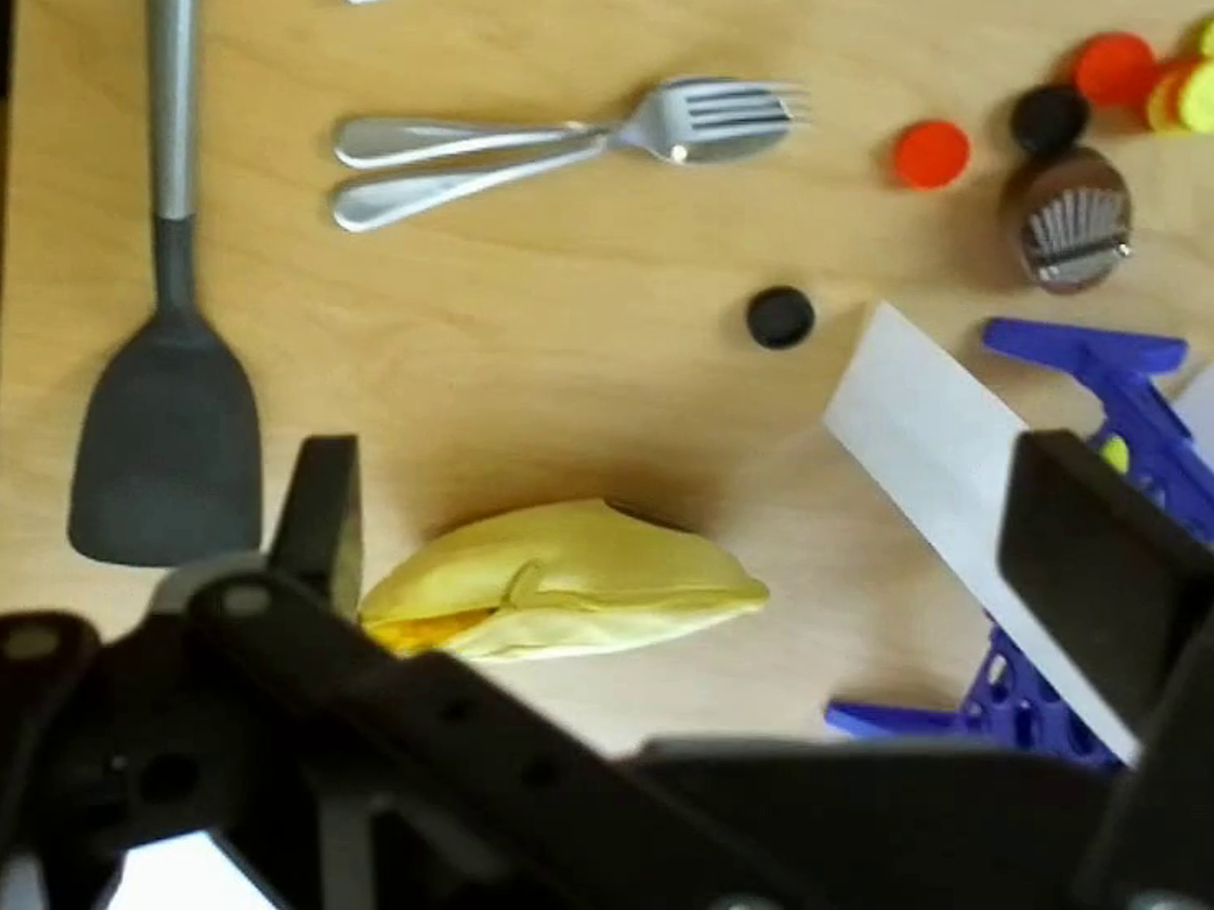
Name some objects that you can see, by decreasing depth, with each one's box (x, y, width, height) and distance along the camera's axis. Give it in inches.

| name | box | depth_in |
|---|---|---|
| black round token | [746, 285, 69, 64] | 22.3 |
| red round token | [894, 120, 77, 69] | 20.8 |
| black round token | [1011, 85, 80, 74] | 20.4 |
| red round token | [1073, 31, 85, 77] | 20.1 |
| red round token | [1140, 57, 64, 74] | 20.0 |
| silver fork | [333, 79, 474, 152] | 19.9 |

